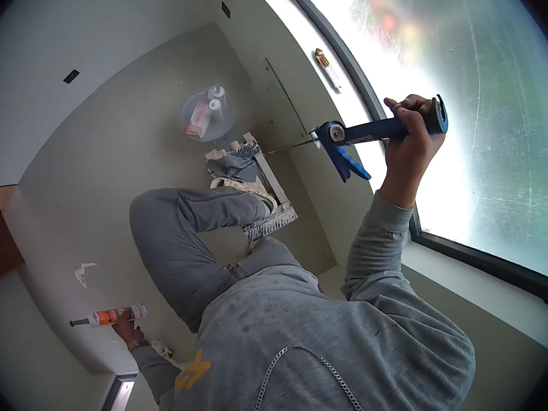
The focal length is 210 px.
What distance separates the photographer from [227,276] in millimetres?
507

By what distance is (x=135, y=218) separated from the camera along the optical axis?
0.451 m

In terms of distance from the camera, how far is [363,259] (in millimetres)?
335

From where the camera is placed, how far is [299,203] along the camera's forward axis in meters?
1.552

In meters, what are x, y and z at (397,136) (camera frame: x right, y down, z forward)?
(0.197, -0.108, 0.281)

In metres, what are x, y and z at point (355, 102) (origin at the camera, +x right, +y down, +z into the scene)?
(0.277, -0.344, 0.608)

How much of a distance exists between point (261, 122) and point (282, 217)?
2.236 ft

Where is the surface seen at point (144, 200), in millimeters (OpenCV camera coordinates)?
(-325, -13, 458)

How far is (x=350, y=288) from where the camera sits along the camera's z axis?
34.8 cm

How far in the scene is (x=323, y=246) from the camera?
5.105 feet

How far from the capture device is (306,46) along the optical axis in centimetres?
56.1

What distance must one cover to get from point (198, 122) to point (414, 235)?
108.8 centimetres

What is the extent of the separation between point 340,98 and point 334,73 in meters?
0.092

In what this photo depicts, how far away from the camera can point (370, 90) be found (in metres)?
0.576

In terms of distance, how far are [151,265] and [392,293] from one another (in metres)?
0.506

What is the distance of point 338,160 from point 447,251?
542 millimetres

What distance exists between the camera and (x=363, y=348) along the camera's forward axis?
16.8cm

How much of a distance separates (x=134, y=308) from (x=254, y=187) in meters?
0.682
